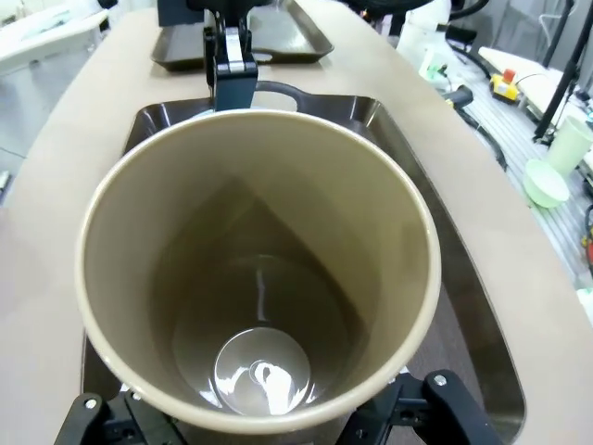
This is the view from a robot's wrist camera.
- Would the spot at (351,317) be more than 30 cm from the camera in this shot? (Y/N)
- N
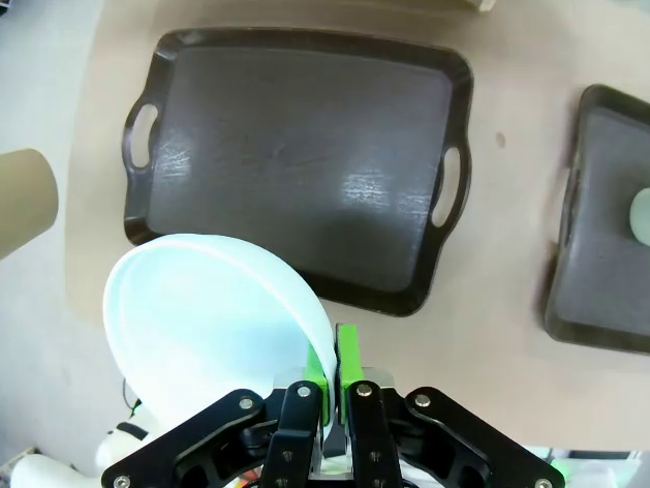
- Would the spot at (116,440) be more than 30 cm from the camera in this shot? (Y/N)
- Y
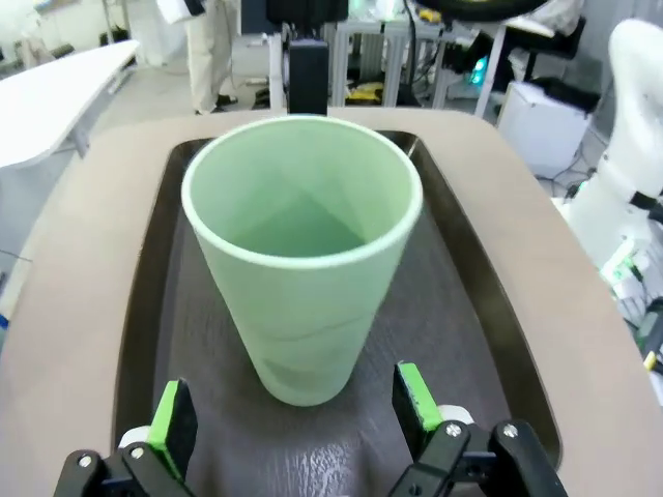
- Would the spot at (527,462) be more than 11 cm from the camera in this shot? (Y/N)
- N
